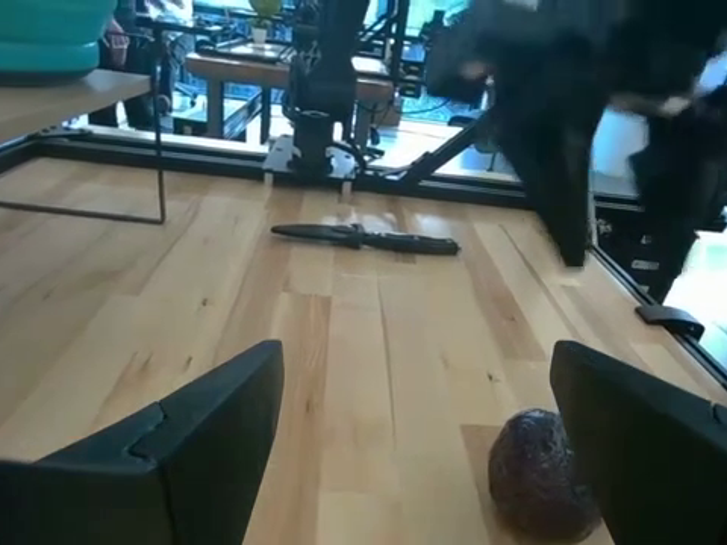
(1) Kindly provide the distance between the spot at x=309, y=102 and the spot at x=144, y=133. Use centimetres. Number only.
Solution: 28.2
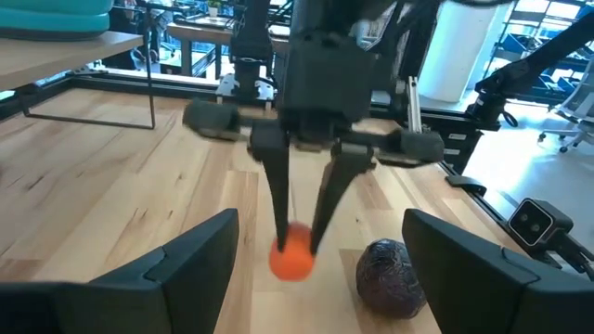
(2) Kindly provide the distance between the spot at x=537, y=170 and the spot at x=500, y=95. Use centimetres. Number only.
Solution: 273.0
